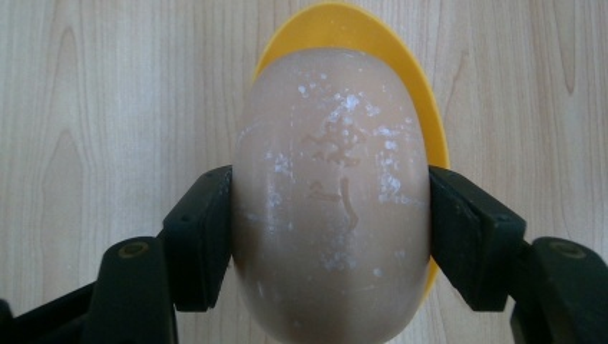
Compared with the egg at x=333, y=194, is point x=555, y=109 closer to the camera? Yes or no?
No.
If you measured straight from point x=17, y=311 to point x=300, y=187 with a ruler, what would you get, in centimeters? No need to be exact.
20 cm.
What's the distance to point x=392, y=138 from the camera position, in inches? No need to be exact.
3 in.
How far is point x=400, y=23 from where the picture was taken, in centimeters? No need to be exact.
17 cm.
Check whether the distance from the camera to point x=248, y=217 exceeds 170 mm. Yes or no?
No.
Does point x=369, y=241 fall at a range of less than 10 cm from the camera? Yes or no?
Yes.
